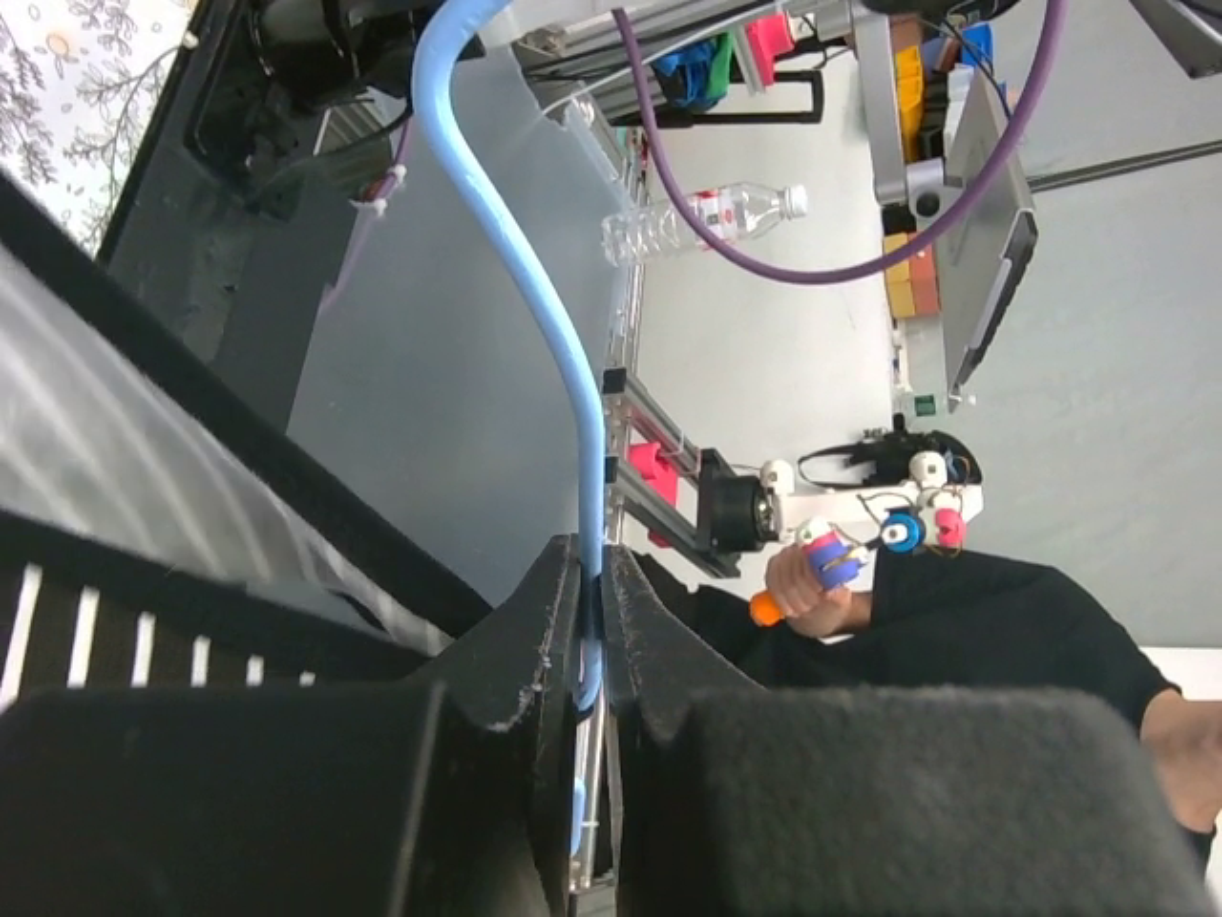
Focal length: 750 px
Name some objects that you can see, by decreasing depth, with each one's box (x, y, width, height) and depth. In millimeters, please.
- clear plastic bottle: [603, 183, 205, 83]; 786 mm
- silver laptop: [936, 71, 101, 334]; 630 mm
- floral fabric: [0, 0, 199, 254]; 345 mm

